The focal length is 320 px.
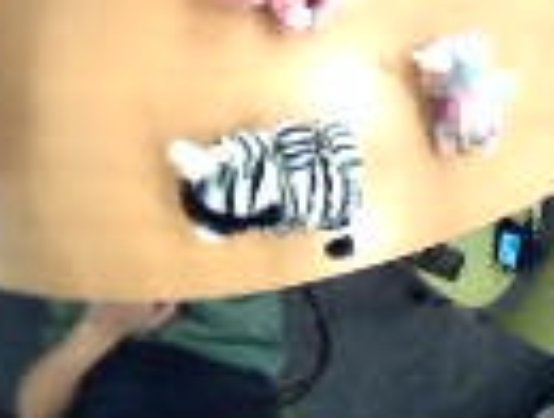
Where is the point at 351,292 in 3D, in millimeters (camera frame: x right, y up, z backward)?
(300, -365, -1403)

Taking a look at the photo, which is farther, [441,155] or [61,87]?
[441,155]

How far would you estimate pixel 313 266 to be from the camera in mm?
380

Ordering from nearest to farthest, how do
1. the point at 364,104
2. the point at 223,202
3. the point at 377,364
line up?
the point at 223,202
the point at 364,104
the point at 377,364

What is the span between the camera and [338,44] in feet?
1.02

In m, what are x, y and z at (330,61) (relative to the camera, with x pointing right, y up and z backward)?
(0.053, 0.154, -0.314)

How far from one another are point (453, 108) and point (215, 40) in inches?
10.41

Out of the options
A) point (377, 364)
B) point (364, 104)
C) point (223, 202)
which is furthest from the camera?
point (377, 364)

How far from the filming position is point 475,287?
90.4 centimetres

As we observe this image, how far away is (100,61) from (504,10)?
55.8 centimetres

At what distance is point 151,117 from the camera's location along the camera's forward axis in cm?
29.2

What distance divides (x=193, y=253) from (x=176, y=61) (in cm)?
18.7

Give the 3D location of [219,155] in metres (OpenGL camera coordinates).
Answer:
(-0.043, 0.038, -0.243)

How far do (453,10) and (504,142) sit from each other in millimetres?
225

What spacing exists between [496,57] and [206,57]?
41.3 centimetres

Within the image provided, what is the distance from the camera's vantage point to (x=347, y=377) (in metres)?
1.53

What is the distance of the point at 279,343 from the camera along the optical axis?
0.59 meters

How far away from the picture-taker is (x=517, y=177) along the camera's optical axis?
1.431ft

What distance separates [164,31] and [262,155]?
0.16m

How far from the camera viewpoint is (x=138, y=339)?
19.28 inches

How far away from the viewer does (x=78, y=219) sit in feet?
1.00

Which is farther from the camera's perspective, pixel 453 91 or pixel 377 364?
pixel 377 364
